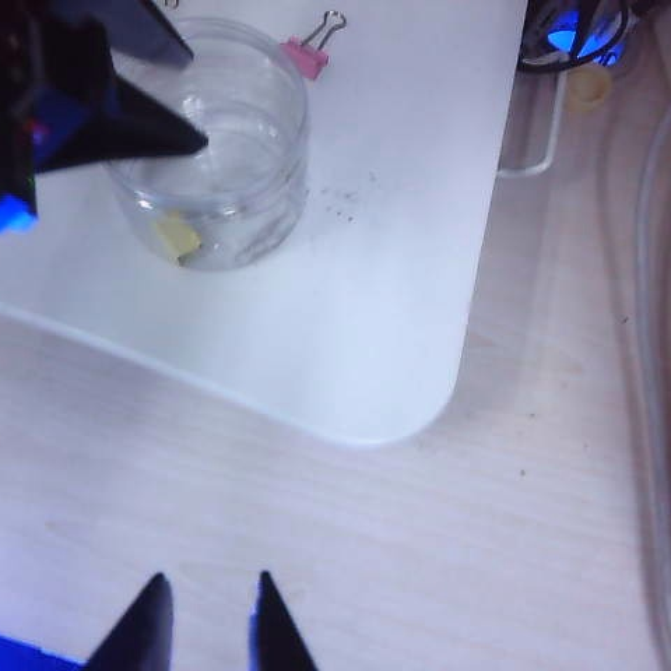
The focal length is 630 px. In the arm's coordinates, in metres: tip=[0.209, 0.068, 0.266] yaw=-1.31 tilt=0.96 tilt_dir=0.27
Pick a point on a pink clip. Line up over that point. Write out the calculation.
Pink clip: at (311, 59)
Spot straight below the gripper: (264, 600)
Gap right in the picture ≈ 0.020 m
Gap up in the picture ≈ 0.279 m
Picture right, in the arm's axes = (cos(yaw), sin(yaw)) = (cos(-1.31), sin(-1.31)) = (0.258, -0.966)
Picture up, in the arm's axes = (-sin(yaw), cos(yaw)) = (0.966, 0.258)
Move = gap right × picture right + gap up × picture up = 0.020 × (0.258, -0.966) + 0.279 × (0.966, 0.258) = (0.275, 0.053) m
Target = tip + move = (0.209, 0.068) + (0.275, 0.053) = (0.484, 0.121) m
Length of the move = √(0.275² + 0.053²) = 0.280 m
Lined up before moving (within 0.02 m)? 0.280 ≥ 0.02, so no
